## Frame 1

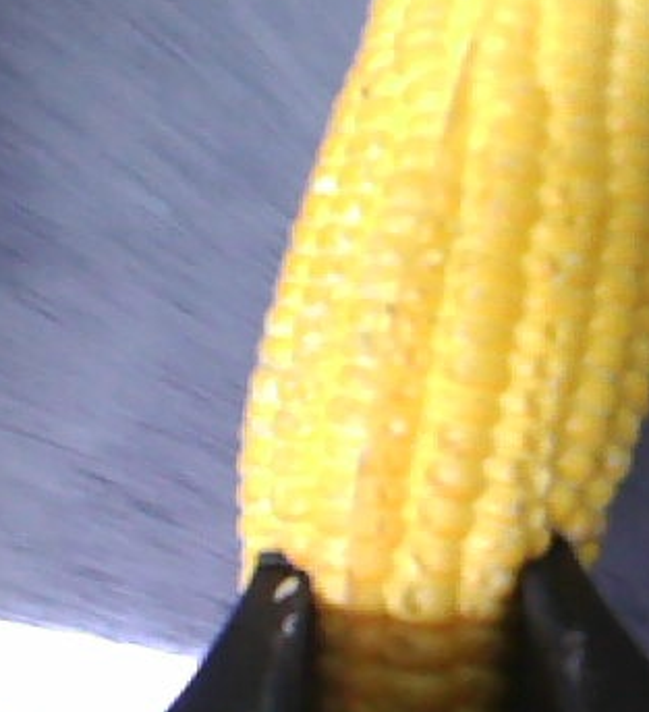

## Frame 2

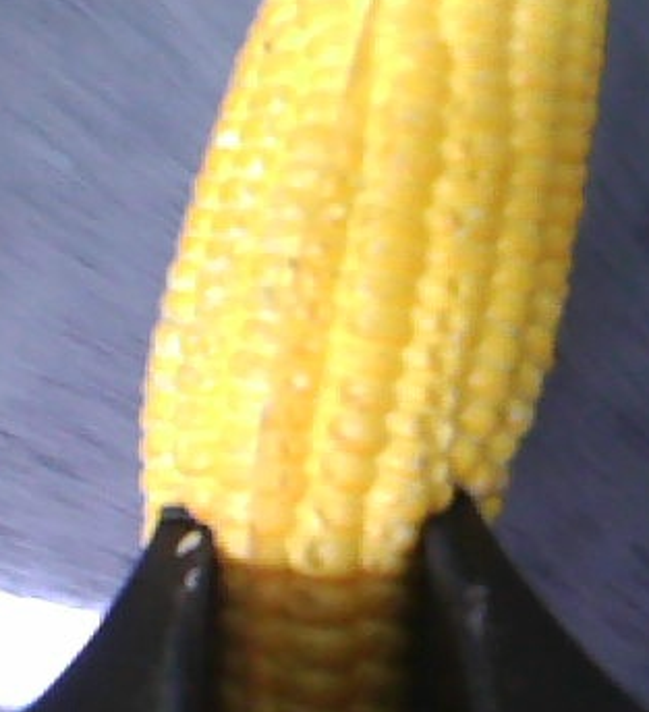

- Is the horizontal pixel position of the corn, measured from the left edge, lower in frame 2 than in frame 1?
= yes
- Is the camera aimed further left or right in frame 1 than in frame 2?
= left
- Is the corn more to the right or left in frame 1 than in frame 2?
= right
